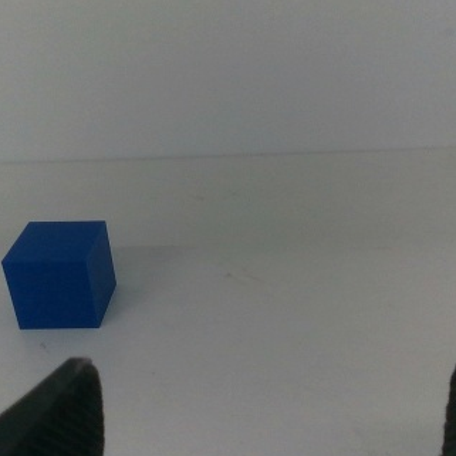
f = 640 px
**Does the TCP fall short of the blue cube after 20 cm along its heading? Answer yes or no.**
Yes.

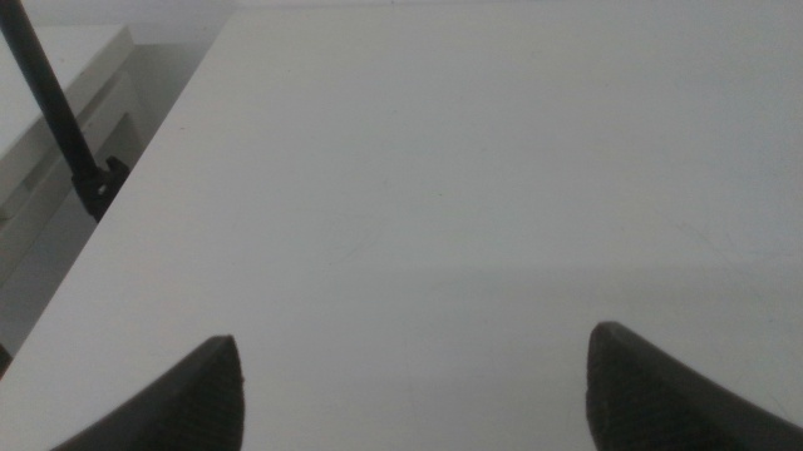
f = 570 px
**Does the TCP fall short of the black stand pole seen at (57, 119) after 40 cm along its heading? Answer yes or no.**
No.

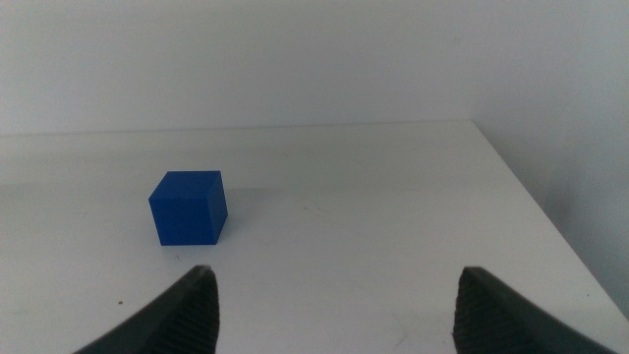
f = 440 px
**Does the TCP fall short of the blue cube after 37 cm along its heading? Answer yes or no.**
No.

